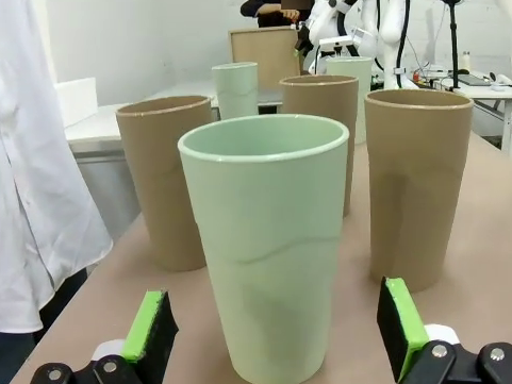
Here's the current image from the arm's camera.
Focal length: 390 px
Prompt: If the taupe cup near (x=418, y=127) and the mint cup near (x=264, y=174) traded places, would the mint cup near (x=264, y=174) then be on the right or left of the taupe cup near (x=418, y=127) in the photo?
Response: right

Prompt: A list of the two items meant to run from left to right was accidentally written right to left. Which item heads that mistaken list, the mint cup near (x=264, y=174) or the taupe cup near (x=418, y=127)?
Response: the taupe cup

